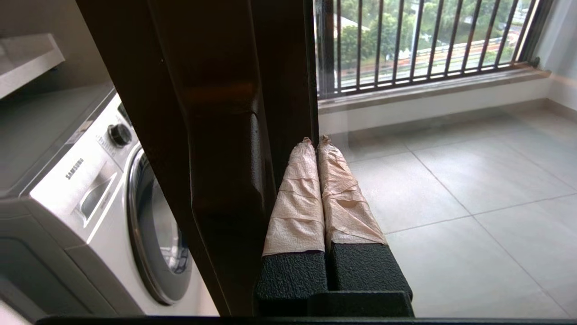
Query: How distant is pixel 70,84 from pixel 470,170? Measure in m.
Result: It comes to 2.1 m.
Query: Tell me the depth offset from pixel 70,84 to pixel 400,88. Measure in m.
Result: Pixel 400,88 is farther by 1.4 m.
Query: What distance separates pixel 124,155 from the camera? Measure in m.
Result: Looks like 0.7 m.
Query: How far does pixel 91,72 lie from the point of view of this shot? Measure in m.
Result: Depth: 0.9 m.
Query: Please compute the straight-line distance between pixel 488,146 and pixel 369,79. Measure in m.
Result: About 1.0 m apart.
